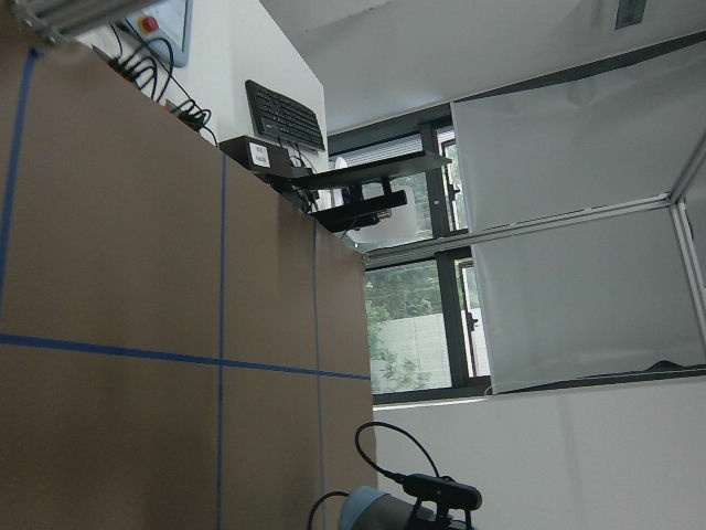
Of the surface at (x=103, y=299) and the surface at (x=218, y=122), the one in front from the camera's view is the surface at (x=103, y=299).
